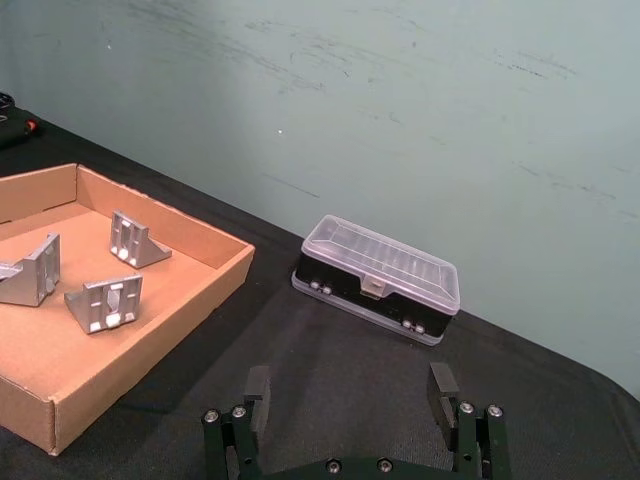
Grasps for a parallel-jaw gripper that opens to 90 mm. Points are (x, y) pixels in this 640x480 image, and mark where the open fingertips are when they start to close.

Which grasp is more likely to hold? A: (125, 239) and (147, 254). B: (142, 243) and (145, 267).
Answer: B

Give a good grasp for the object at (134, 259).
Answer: [[98, 240], [167, 261]]

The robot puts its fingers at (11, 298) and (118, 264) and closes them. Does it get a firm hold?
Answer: No

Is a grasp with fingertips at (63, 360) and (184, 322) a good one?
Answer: No

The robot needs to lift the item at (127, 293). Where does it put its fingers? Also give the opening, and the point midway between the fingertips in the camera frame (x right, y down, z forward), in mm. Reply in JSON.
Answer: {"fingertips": [[46, 335], [152, 291]], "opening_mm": 75, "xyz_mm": [-145, 48, 266]}

